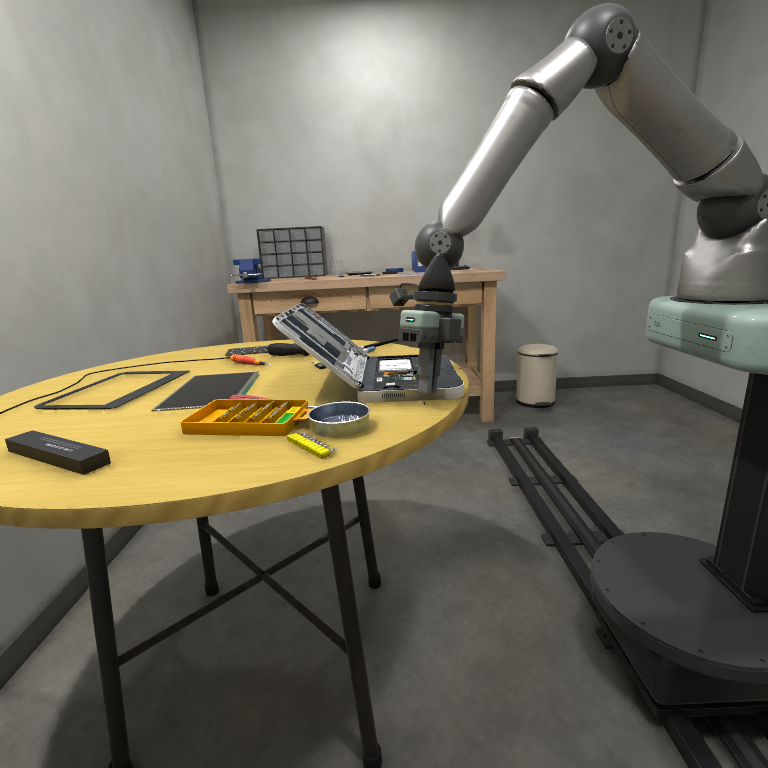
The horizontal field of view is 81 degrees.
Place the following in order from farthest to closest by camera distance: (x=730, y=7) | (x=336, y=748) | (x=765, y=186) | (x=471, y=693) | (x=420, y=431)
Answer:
1. (x=730, y=7)
2. (x=471, y=693)
3. (x=336, y=748)
4. (x=765, y=186)
5. (x=420, y=431)

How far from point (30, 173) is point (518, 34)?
2676mm

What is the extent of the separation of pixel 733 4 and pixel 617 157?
2.778 ft

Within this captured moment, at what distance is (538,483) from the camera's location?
76.14 inches

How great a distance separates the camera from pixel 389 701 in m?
1.033

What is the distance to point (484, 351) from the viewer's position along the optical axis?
2.551 m

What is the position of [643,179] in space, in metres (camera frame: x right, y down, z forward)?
(1.662, -1.310, 2.850)

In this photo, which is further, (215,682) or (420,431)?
(215,682)

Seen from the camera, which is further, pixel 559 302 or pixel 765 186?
pixel 559 302

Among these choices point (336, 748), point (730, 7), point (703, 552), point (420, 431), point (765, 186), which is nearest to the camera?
point (420, 431)

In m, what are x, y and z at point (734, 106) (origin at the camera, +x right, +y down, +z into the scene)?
(1.911, -1.513, 2.426)

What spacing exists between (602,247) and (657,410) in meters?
1.120

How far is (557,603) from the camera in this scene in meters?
1.292

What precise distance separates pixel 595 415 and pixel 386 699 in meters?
2.157

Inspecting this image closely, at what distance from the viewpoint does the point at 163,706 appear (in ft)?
3.436

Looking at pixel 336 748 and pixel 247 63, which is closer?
pixel 336 748

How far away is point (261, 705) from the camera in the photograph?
1.038m

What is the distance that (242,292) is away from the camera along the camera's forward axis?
7.873 feet

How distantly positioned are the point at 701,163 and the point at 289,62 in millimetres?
2710

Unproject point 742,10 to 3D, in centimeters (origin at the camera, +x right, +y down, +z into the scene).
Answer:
(188.9, -196.8, 234.5)

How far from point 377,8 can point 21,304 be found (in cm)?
255.8

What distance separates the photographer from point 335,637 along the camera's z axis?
34.96 inches

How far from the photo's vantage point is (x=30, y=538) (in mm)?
1236
